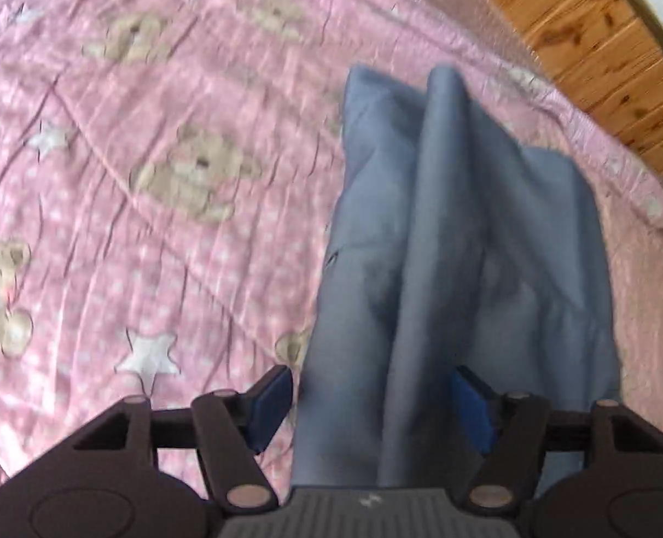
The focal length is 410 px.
Q1. Tell me how far into the scene the spot at pixel 168,311 sits, measured from the camera. Reply in plain English.
A1. Close to 168 millimetres.

Q2. I need to know: is the spot at pixel 295,163 nearer the camera than the spot at pixel 388,238 is? Reply YES or NO.
A2. NO

Q3. Of the spot at pixel 231,397 and the spot at pixel 310,72, which has the smaller depth? Reply in plain English.
A3. The spot at pixel 231,397 is nearer the lens.

Q4. does the spot at pixel 213,9 exceed 500 millimetres in distance from the camera
Reply YES or NO.
A4. NO

Q5. Determine whether the spot at pixel 295,348 is located at a distance greater than 80 millimetres from the camera. Reply YES or NO.
A5. YES

